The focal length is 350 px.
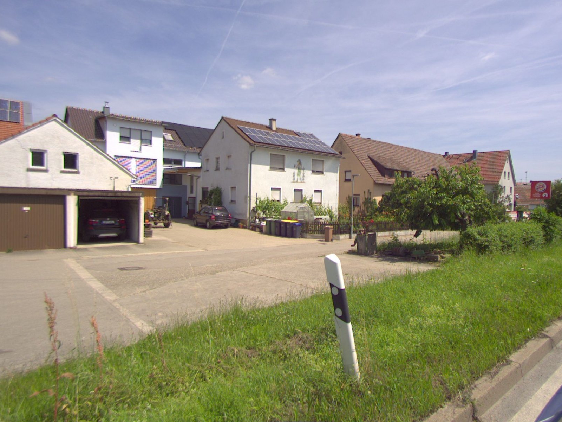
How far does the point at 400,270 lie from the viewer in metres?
11.0

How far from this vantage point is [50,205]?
15.3 metres

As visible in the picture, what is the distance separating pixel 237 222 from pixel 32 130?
47.8 feet

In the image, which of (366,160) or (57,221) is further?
(366,160)

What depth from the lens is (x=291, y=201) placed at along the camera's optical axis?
30832 mm

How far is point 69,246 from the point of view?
1559 cm

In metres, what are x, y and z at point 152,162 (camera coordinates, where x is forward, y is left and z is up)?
(35.17, 12.67, 4.63)

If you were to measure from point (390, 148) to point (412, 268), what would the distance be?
1484 inches

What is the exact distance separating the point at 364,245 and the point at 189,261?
7339 millimetres

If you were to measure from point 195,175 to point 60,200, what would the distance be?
20.7 metres

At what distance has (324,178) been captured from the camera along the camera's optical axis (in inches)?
1310

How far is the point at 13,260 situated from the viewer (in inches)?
506

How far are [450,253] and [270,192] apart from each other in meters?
19.1

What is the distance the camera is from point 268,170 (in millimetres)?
29255

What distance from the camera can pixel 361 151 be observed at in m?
41.2

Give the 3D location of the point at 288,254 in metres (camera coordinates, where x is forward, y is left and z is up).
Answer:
(15.46, -0.37, -1.84)

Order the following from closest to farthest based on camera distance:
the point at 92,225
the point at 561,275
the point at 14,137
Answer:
1. the point at 561,275
2. the point at 92,225
3. the point at 14,137

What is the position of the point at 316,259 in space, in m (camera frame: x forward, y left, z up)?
(13.77, -1.41, -1.82)

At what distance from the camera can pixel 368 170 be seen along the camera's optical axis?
38.4 meters

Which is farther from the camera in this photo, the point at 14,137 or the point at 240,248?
the point at 14,137

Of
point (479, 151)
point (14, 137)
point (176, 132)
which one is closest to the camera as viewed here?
point (14, 137)

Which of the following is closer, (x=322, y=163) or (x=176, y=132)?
(x=322, y=163)

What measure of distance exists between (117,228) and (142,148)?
18.7 meters
